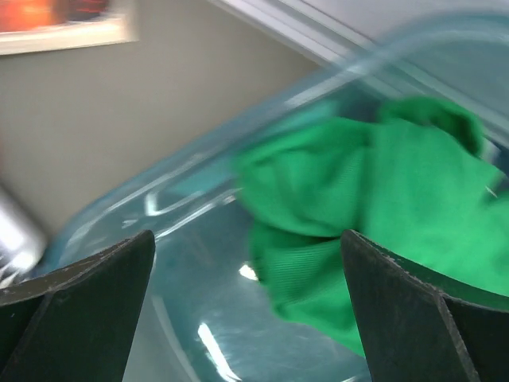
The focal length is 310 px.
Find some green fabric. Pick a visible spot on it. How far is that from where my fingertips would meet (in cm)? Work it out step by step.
Where the fingertips would meet: pixel (246, 236), depth ≈ 14.9 cm
Green fabric: pixel (403, 179), depth ≈ 17.5 cm
Forward = object depth - fingertip depth = 17.5 - 14.9 = 2.6 cm
Right of the fingertips ≈ 8.8 cm
Down from the fingertips ≈ -2.8 cm
Distance = √(forward² + right² + down²) = √(2.6² + 8.8² + (-2.8)²) = 9.6 cm
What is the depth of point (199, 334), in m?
0.280
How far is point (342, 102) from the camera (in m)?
0.256
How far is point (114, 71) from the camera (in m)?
0.289
